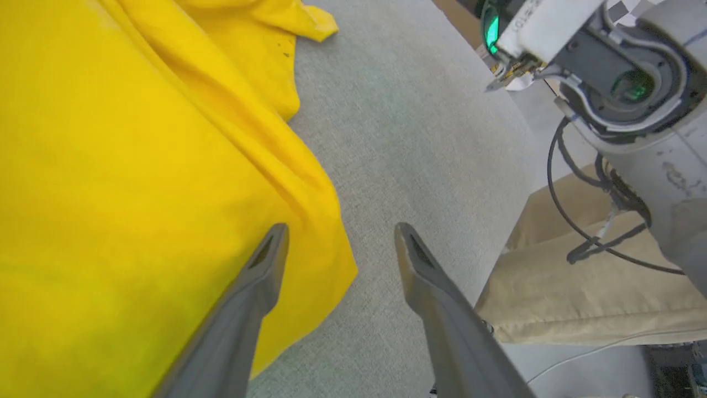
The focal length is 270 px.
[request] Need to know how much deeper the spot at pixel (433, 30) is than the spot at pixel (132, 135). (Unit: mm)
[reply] 254
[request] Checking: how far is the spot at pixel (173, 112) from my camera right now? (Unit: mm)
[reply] 114
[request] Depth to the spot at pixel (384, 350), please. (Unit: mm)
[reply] 163
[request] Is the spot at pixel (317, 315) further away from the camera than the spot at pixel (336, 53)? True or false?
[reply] false
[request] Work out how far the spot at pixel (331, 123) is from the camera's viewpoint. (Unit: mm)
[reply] 201
